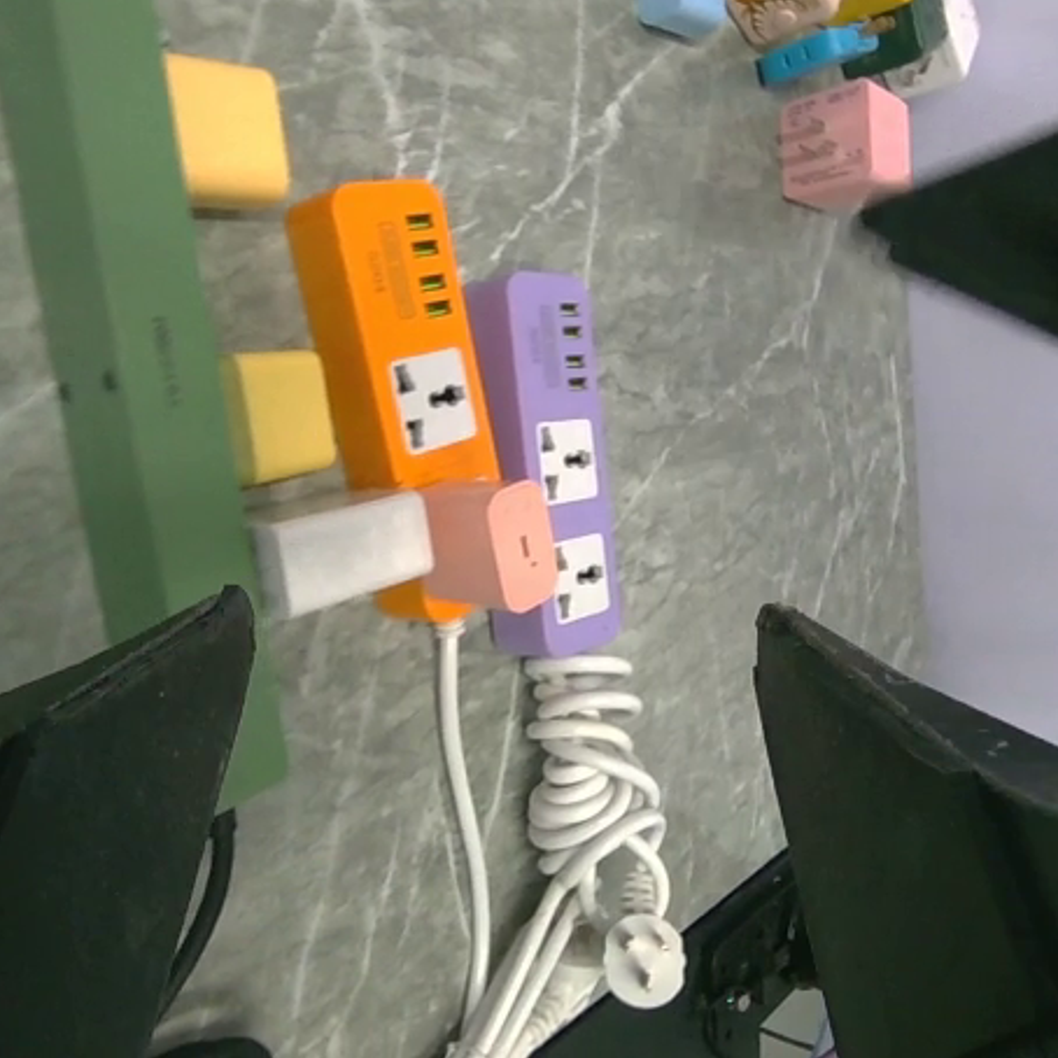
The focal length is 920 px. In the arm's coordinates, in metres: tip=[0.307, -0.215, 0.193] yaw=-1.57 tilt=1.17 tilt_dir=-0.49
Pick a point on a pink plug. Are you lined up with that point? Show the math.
Pink plug: at (490, 527)
Spot straight below the gripper: (78, 593)
Offset right in the image ≈ 0.099 m
Offset up in the image ≈ 0.022 m
Image right, in the arm's axes = (cos(yaw), sin(yaw)) = (cos(-1.57), sin(-1.57)) = (0.001, -1.000)
Image up, in the arm's axes = (-sin(yaw), cos(yaw)) = (1.000, 0.001)
Move = offset right × image right + offset up × image up = 0.099 × (0.001, -1.000) + 0.022 × (1.000, 0.001) = (0.022, -0.099) m
Target = tip + move = (0.307, -0.215) + (0.022, -0.099) = (0.329, -0.314) m
Length of the move = √(0.022² + (-0.099)²) = 0.101 m
Lined up (within 0.02 m)? 0.101 ≥ 0.02, so no
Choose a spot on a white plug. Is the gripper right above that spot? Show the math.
White plug: at (642, 947)
Spot straight below the gripper: (78, 593)
Offset right in the image ≈ 0.204 m
Offset up in the image ≈ -0.145 m
Image right, in the arm's axes = (cos(yaw), sin(yaw)) = (cos(-1.57), sin(-1.57)) = (0.001, -1.000)
Image up, in the arm's axes = (-sin(yaw), cos(yaw)) = (1.000, 0.001)
Move = offset right × image right + offset up × image up = 0.204 × (0.001, -1.000) + (-0.145) × (1.000, 0.001) = (-0.145, -0.204) m
Target = tip + move = (0.307, -0.215) + (-0.145, -0.204) = (0.162, -0.419) m
Length of the move = √((-0.145)² + (-0.204)²) = 0.250 m
Lined up (within 0.02 m)? 0.250 ≥ 0.02, so no
